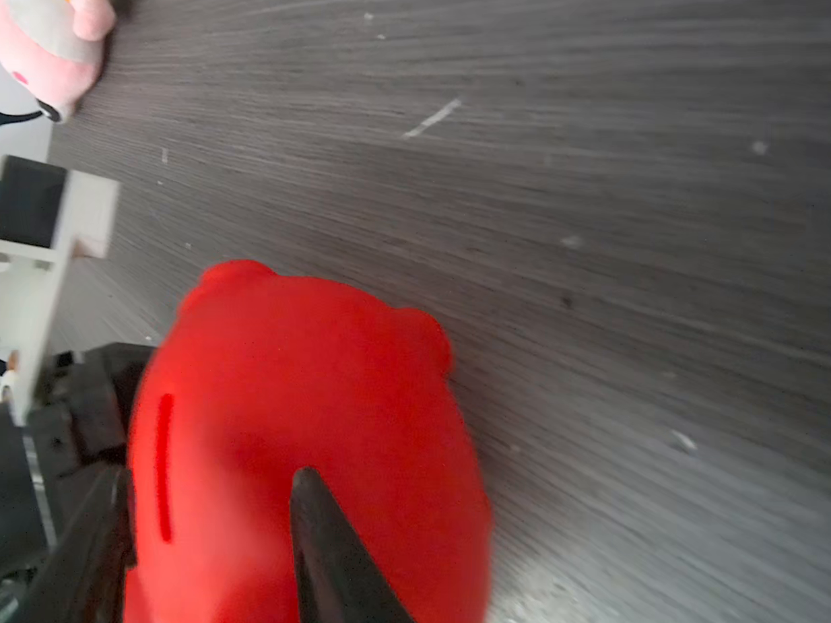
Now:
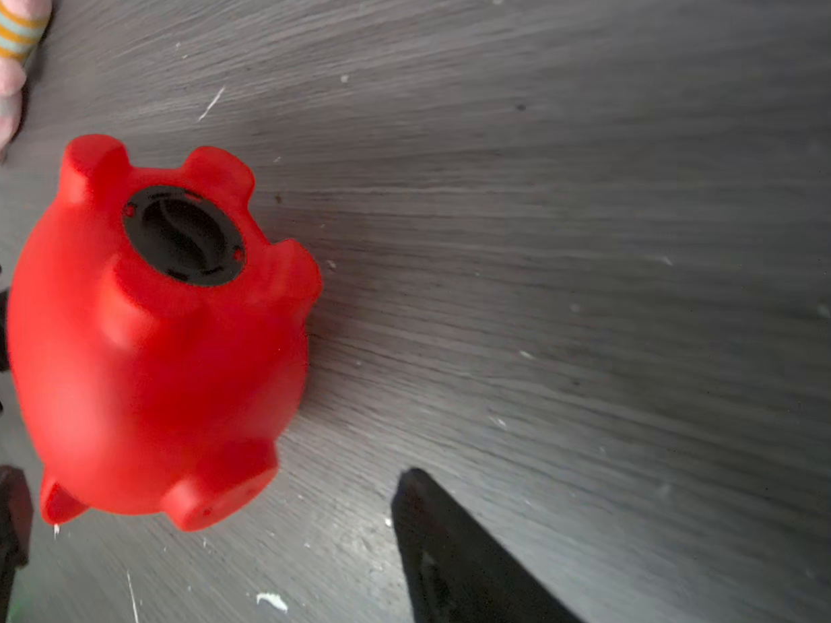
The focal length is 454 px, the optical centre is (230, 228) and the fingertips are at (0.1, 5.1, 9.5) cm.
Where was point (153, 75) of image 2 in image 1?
[320, 52]
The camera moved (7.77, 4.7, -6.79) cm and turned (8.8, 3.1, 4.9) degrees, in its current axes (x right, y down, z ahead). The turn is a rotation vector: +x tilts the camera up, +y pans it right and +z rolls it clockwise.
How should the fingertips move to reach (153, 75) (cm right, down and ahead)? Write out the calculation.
Same point in image 1: (320, 52)
Lens distortion: small
Corrected for the turn = (320, 52) rotated by (-8.8, -3.1, -4.9) degrees = (280, 124)
Shift in x = 280 − 153 = 127 px
Pixels from centre = 280 − 230 = 50 px
Depth = (focal length × move right − pixels from centre × move ahead) ÷ shift = (454 × 7.77 − 50 × (-6.79)) ÷ 127 = (3527.58 − (-339.5)) ÷ 127 = 3867.08 ÷ 127 = 30.4 cm
Right of the camera ≈ -5.1 cm
Down from the camera ≈ -9.6 cm
Offset = (right, down, depth) − fingertips = (-5.1, -9.6, 30.4) − (0.1, 5.1, 9.5) = (-5.2, -14.7, 20.9) cm
Between the fingers? no
